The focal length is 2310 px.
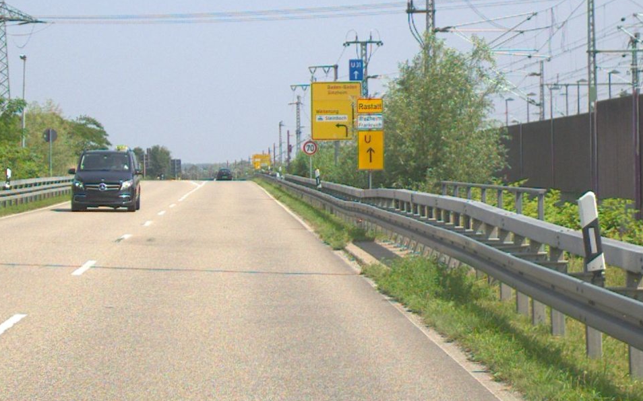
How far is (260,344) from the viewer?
64.1 feet

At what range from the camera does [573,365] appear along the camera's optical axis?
1664 centimetres

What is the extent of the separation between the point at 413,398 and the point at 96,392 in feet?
6.98

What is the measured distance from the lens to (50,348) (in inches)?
742

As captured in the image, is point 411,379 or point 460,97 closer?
point 411,379

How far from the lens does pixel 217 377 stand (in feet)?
54.5

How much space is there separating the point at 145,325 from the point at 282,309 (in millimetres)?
2743

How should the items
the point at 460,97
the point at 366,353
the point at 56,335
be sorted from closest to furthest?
the point at 366,353 < the point at 56,335 < the point at 460,97

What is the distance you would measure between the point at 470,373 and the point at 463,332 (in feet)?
10.5

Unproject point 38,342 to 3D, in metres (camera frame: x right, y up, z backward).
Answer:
(-2.41, -1.21, -19.57)

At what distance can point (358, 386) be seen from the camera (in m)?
16.0

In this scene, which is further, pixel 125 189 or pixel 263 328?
pixel 125 189

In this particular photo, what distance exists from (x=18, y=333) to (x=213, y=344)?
1.97 metres

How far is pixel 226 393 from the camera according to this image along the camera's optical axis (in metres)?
15.4

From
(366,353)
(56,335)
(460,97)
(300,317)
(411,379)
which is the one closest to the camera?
(411,379)

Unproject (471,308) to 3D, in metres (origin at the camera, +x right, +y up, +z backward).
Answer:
(1.45, -1.04, -22.36)

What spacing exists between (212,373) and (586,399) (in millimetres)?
3574

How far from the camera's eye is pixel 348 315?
931 inches

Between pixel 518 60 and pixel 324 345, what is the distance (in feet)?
155

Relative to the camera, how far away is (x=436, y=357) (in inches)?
726

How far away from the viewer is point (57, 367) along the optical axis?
56.5 feet

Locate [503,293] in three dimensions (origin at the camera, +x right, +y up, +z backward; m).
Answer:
(1.94, -0.98, -24.72)

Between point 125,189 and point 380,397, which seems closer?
point 380,397
